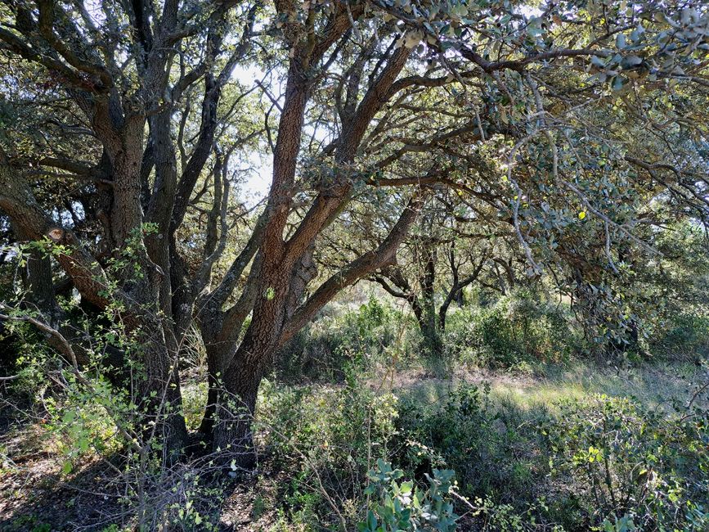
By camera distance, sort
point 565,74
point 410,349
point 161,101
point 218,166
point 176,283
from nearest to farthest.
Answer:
point 565,74
point 161,101
point 176,283
point 218,166
point 410,349

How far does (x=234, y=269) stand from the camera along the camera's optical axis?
17.0 ft

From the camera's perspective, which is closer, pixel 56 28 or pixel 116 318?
pixel 56 28

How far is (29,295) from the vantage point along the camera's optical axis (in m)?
4.63

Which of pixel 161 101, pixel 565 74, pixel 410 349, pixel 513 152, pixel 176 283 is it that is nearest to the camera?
pixel 513 152

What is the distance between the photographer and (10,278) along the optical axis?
6996 mm

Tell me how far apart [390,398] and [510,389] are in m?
4.46

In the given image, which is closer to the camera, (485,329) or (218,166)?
(218,166)

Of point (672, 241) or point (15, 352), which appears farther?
point (672, 241)

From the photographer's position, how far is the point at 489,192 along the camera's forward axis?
12.3 ft

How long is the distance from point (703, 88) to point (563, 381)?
5.76 metres

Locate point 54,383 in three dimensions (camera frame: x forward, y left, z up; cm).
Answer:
(367, 265, -104)

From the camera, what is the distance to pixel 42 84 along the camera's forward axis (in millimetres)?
3904

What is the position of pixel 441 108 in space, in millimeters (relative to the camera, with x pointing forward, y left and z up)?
(4469, -930, 1689)

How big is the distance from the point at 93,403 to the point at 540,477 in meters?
3.81

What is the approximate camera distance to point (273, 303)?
14.4ft

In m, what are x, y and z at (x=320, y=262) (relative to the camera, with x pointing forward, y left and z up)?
(8.41, 0.69, 0.07)

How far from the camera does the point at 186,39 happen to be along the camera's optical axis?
4508 millimetres

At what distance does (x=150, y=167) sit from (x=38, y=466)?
343 centimetres

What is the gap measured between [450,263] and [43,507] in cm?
996

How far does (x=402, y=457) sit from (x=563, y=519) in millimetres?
1564

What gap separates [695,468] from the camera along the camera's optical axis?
3.61 metres

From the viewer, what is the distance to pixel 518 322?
10555 millimetres
